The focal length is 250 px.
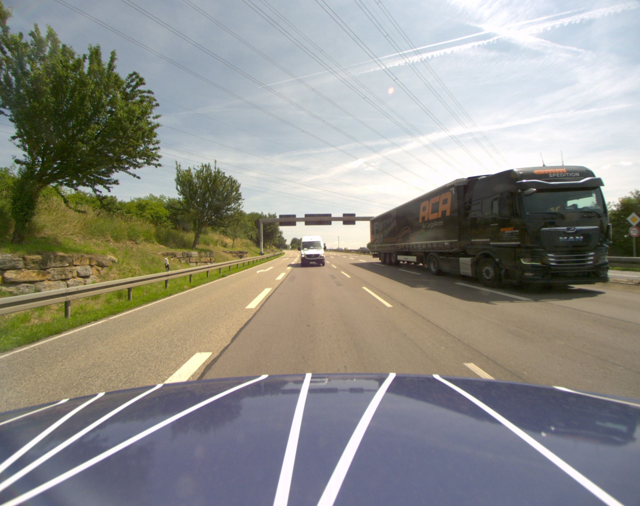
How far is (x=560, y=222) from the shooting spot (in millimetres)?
6944

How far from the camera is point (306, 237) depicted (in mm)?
21119

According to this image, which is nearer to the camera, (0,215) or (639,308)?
(639,308)

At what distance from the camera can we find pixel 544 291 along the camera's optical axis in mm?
8263

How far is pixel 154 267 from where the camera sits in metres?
13.1

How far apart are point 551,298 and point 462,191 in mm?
4484

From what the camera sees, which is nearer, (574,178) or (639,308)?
(639,308)

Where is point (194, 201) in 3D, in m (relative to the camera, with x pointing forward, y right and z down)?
(18.06, -9.43, -3.88)

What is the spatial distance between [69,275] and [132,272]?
11.7 ft

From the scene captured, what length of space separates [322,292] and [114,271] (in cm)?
919

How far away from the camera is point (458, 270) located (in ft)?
33.2

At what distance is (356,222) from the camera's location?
146 feet

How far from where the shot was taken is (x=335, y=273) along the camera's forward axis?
15510mm

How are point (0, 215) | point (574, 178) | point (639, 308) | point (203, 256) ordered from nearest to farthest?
1. point (639, 308)
2. point (574, 178)
3. point (0, 215)
4. point (203, 256)

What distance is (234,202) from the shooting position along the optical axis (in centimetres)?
1960

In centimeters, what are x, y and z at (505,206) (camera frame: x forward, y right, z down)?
(736, 531, -133)

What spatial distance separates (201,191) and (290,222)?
1016 inches

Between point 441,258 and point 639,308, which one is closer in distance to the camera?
point 639,308

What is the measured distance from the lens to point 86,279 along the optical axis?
8.36 metres

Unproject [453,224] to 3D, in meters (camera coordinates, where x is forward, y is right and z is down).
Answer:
(10.04, 5.25, -1.14)

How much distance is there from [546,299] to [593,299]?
3.37 feet

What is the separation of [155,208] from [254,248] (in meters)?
23.9

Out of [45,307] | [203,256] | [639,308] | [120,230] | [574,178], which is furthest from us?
[203,256]
